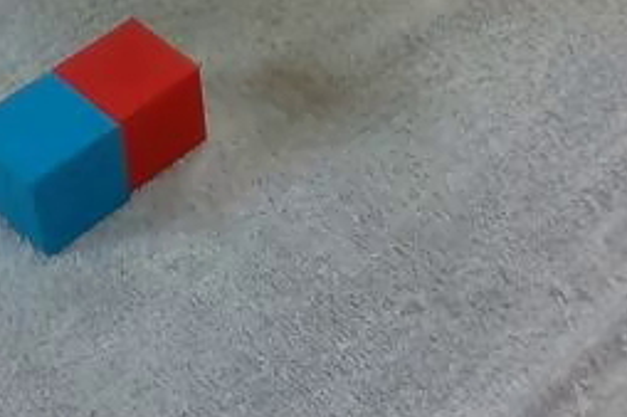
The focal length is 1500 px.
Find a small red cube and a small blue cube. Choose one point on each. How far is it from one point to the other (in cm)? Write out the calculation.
Small red cube: at (129, 72), depth ≈ 51.7 cm
Small blue cube: at (50, 154), depth ≈ 49.4 cm
Difference in the image plane ≈ 3.7 cm
Depth difference = 51.7 - 49.4 = 2.3 cm
Distance = √(difference in the image plane² + depth difference²) = √(3.7² + 2.3²) = 4.4 cm
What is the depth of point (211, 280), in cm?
50.0
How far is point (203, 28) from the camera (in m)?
0.587
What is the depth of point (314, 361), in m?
0.473
